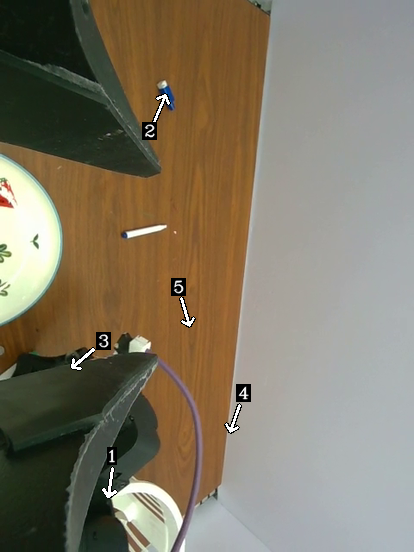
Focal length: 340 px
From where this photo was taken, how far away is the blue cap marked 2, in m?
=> 0.489
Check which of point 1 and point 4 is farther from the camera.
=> point 4
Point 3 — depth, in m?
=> 0.125
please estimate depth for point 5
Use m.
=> 0.668
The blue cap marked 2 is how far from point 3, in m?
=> 0.475
